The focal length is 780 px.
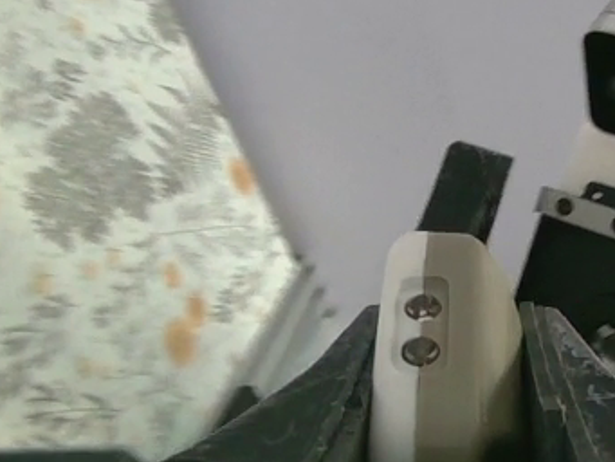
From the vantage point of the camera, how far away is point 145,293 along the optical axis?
0.637 m

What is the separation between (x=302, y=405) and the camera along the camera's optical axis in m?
0.096

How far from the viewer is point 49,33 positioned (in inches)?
24.33

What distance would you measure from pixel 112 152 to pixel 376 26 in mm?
275

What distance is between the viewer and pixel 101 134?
640mm

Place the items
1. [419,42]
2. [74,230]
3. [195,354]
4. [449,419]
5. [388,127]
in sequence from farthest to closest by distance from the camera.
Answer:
1. [388,127]
2. [419,42]
3. [195,354]
4. [74,230]
5. [449,419]

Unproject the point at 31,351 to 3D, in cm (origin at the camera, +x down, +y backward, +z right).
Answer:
(7.4, -52.6, -16.5)

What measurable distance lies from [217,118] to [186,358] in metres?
0.257

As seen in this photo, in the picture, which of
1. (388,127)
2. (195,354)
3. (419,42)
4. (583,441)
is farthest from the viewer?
(388,127)

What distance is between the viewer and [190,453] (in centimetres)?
8.4

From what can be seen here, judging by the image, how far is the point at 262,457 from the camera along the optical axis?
0.079 m

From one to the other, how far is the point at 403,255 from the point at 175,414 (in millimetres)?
543

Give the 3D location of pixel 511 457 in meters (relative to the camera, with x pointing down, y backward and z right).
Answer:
(0.031, -0.104, 0.028)

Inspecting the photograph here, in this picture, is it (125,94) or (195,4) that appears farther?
(195,4)

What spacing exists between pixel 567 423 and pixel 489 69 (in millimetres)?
694

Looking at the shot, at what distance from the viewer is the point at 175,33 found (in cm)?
77.5

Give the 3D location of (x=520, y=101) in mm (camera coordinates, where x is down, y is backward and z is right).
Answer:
(-128, -741, 209)

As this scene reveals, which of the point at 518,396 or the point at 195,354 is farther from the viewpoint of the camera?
the point at 195,354

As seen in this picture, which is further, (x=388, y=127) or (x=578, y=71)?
(x=388, y=127)

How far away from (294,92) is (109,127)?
8.62 inches

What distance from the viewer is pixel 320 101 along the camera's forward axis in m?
0.805

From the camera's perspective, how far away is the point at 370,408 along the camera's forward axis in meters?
0.098

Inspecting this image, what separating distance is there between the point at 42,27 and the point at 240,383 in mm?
330
